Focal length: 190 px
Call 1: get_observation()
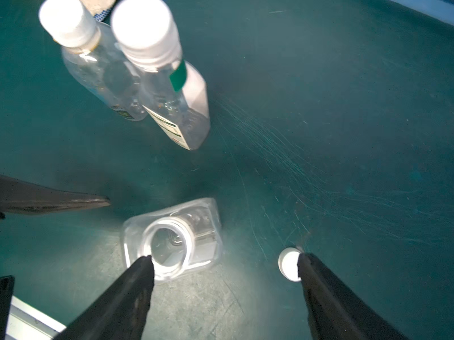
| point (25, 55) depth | 0.327 m |
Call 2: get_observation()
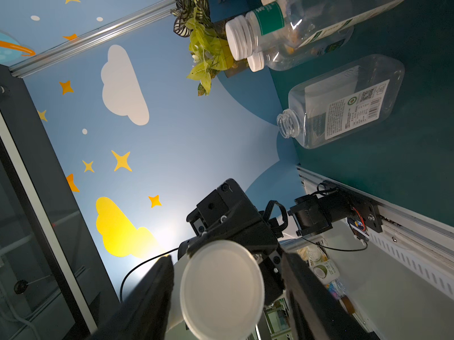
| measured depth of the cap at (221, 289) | 0.087 m |
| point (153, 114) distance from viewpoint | 0.789 m |
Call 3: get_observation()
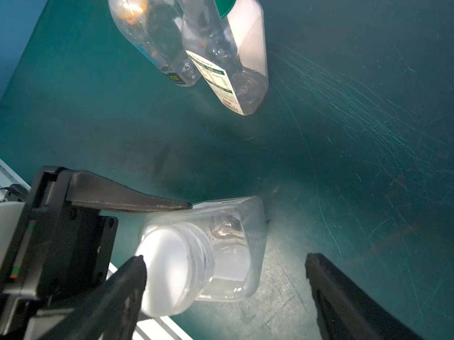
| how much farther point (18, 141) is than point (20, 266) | 0.273 m |
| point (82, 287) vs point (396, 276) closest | point (82, 287) |
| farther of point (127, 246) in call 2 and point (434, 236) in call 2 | point (127, 246) in call 2 |
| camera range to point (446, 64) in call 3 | 0.222 m |
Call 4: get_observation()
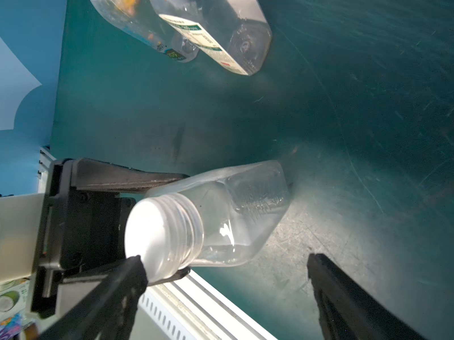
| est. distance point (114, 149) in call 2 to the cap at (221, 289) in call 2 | 0.898 m |
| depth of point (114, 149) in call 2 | 0.823 m |
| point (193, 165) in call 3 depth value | 0.283 m |
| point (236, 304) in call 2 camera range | 0.085 m |
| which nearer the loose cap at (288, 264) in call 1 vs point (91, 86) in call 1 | point (91, 86) in call 1 |
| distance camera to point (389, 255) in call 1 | 0.309 m |
